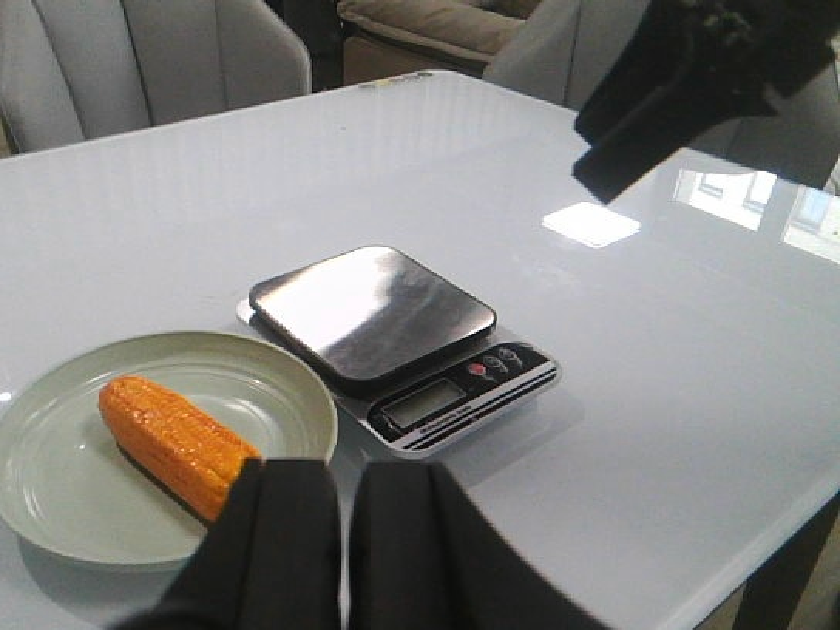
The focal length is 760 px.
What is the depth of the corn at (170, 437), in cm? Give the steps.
True size ~ 4.2 cm
Edge pixels: (147, 470), (193, 406)
Size in the image = sqrt((193 - 147)**2 + (470 - 406)**2) = 79 px
Distance = focal length * true size / size in the image = 760 * 4.2 / 79 = 40.4 cm
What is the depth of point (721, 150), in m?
1.09
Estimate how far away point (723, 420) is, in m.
0.50
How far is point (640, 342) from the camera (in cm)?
57.5
